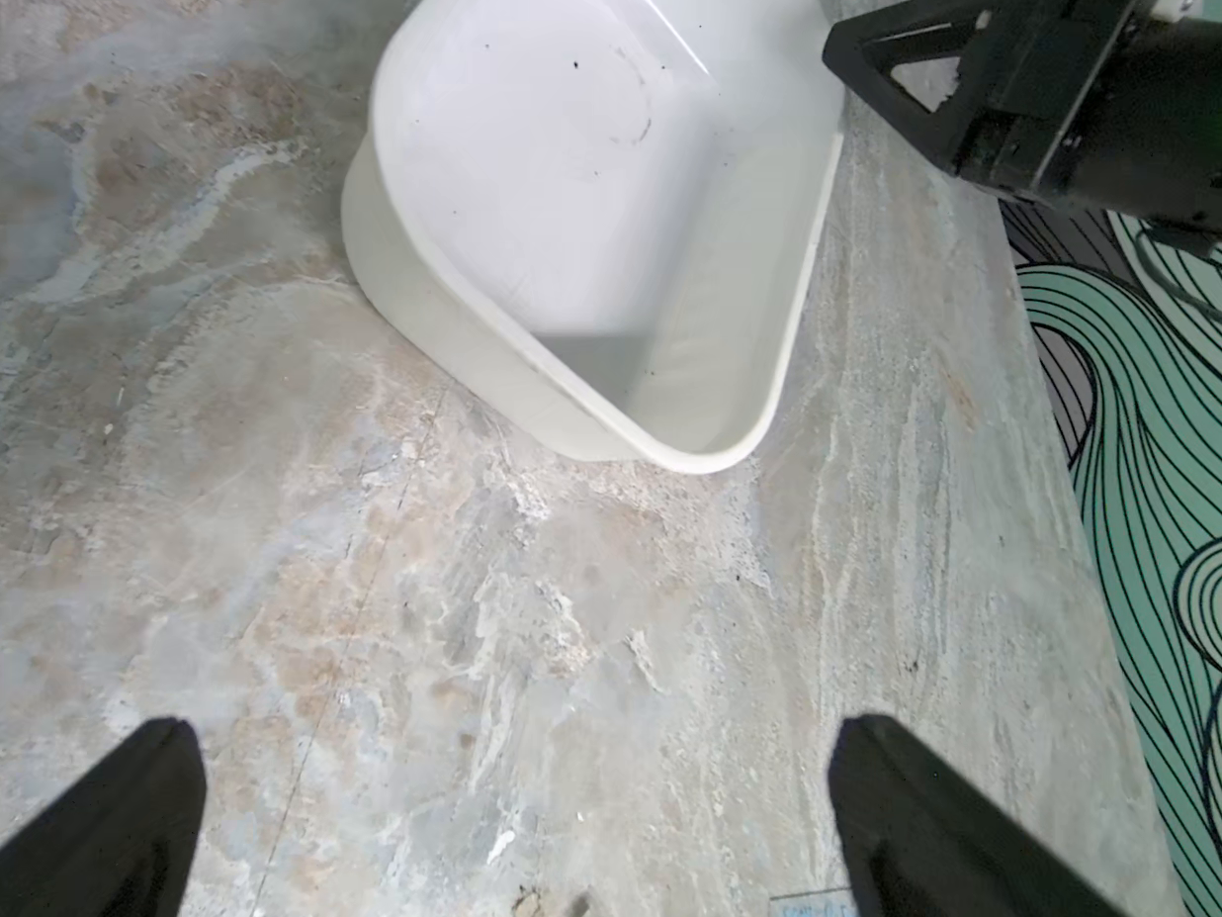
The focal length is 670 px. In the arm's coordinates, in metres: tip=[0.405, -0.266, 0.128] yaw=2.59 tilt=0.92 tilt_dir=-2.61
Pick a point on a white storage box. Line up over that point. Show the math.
White storage box: pixel (592, 173)
Where the gripper would land: (298, 675)
Error right in the picture ≈ 0.109 m
Error up in the picture ≈ 0.189 m
Picture right, in the arm's axes = (cos(yaw), sin(yaw)) = (cos(2.59), sin(2.59)) = (-0.852, 0.524)
Picture up, in the arm's axes = (-sin(yaw), cos(yaw)) = (-0.524, -0.852)
Move = error right · picture right + error up · picture up = 0.109 · (-0.852, 0.524) + 0.189 · (-0.524, -0.852) = (-0.192, -0.104) m
Goal = tip + move = (0.405, -0.266) + (-0.192, -0.104) = (0.213, -0.370) m
Distance to move = √((-0.192)² + (-0.104)²) = 0.218 m
Lined up to begin with (within 0.02 m)? 0.218 ≥ 0.02, so no
